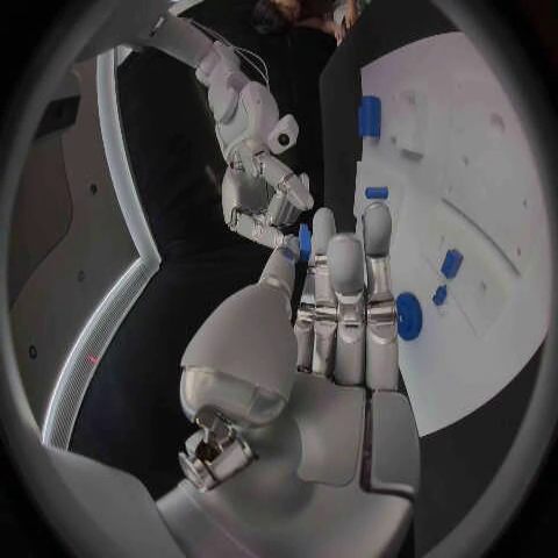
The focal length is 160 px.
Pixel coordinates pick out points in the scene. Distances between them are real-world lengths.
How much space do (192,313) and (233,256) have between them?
56.0cm

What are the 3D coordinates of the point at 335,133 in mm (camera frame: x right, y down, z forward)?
(176, -384, 415)

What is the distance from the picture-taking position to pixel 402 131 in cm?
13.3

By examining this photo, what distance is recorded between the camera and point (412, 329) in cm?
18.4

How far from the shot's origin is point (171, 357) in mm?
832

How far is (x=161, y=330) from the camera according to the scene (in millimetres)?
987

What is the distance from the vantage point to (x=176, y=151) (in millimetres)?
871

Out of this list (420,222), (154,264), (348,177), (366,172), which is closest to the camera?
(420,222)

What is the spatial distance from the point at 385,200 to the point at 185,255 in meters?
1.847

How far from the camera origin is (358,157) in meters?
0.315

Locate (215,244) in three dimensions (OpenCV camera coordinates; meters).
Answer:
(-0.618, -0.248, 1.369)

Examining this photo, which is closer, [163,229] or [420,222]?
[420,222]

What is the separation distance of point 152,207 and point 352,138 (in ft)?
6.015

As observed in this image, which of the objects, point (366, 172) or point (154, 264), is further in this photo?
point (154, 264)

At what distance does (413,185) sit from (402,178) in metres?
0.025

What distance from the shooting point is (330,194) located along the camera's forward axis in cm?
60.5

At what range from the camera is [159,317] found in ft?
3.532

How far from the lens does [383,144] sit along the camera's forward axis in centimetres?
20.2

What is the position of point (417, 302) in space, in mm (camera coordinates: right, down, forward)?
(200, 29, 179)

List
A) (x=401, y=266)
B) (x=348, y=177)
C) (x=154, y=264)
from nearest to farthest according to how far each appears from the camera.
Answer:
(x=401, y=266)
(x=348, y=177)
(x=154, y=264)

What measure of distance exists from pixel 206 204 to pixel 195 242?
44.0 cm

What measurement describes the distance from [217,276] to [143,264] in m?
1.205

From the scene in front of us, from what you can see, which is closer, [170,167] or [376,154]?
[376,154]
